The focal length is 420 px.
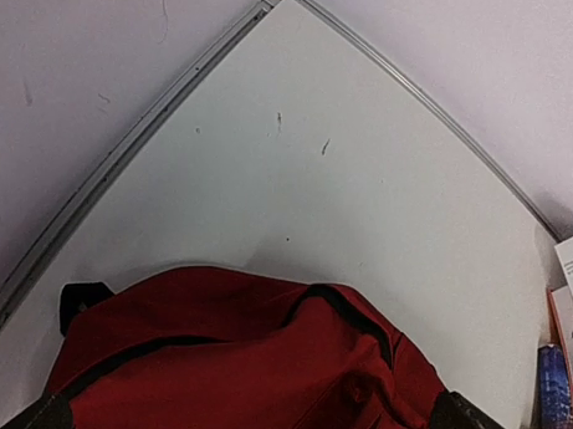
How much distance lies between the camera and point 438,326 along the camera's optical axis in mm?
477

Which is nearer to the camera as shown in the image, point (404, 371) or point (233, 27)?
point (404, 371)

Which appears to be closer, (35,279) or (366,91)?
(35,279)

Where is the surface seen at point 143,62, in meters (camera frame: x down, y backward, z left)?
(-0.115, -0.293, 0.107)

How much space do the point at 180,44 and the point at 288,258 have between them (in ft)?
0.746

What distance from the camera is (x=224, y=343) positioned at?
267 millimetres

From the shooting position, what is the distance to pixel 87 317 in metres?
0.265

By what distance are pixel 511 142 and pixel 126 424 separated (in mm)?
662

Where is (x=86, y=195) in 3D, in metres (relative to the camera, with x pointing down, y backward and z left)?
(-0.016, -0.346, 0.177)

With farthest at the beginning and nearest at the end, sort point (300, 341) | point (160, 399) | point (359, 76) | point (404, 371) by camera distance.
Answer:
point (359, 76)
point (404, 371)
point (300, 341)
point (160, 399)

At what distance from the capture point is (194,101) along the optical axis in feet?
1.389

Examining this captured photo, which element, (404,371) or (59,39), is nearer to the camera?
(59,39)

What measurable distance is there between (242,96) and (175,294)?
0.237m

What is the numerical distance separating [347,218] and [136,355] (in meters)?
0.288

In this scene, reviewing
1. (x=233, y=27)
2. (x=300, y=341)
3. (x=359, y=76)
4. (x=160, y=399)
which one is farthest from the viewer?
(x=359, y=76)

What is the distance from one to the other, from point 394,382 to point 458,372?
157 millimetres

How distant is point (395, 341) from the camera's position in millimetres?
401

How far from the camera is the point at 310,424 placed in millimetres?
335

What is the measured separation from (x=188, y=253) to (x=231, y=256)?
4.2 cm

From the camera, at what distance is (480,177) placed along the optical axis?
23.86 inches

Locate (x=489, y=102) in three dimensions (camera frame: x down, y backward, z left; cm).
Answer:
(-17.0, -59.1, -31.6)

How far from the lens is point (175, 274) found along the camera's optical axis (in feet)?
1.120

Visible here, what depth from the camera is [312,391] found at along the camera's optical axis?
33.1 centimetres
